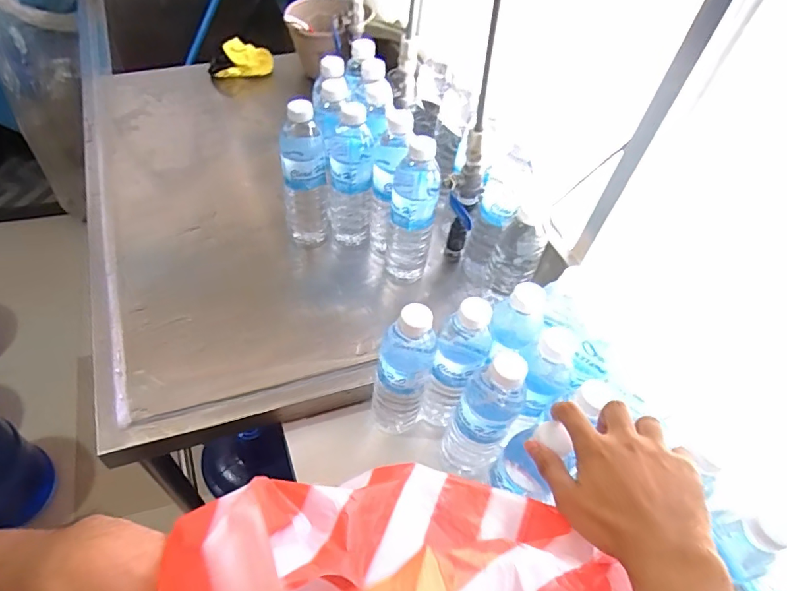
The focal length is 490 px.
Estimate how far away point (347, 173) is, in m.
0.664
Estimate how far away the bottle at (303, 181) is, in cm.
69.3
